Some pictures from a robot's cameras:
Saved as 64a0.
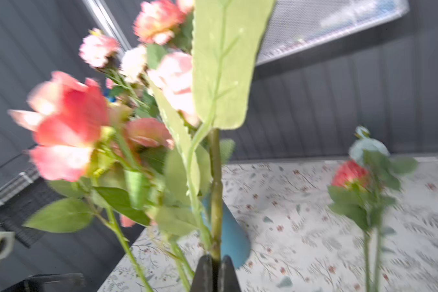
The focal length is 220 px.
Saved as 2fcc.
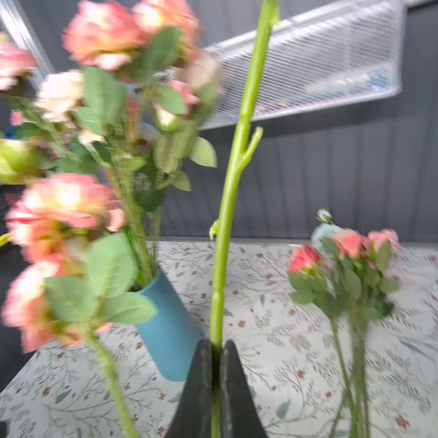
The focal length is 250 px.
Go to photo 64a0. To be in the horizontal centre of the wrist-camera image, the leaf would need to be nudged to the right.
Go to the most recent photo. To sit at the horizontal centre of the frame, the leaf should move right.
